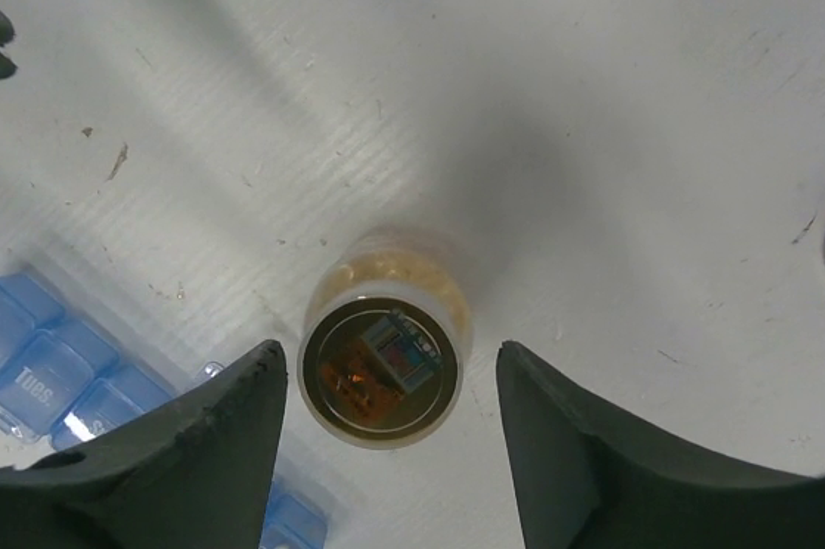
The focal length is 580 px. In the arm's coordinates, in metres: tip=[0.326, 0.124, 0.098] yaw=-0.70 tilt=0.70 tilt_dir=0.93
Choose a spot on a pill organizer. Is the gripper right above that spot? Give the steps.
Pill organizer: pixel (25, 363)
Spot straight below the gripper: (392, 352)
Offset right in the picture ≈ -0.143 m
Offset up in the picture ≈ -0.025 m
Picture right, in the arm's axes = (cos(yaw), sin(yaw)) = (cos(-0.70), sin(-0.70)) = (0.765, -0.644)
Picture up, in the arm's axes = (-sin(yaw), cos(yaw)) = (0.644, 0.765)
Move = offset right × picture right + offset up × picture up = -0.143 × (0.765, -0.644) + (-0.025) × (0.644, 0.765) = (-0.125, 0.073) m
New position = tip + move = (0.326, 0.124) + (-0.125, 0.073) = (0.201, 0.197) m
Distance to move = √((-0.125)² + 0.073²) = 0.145 m
Lined up (within 0.02 m)? 0.145 ≥ 0.02, so no
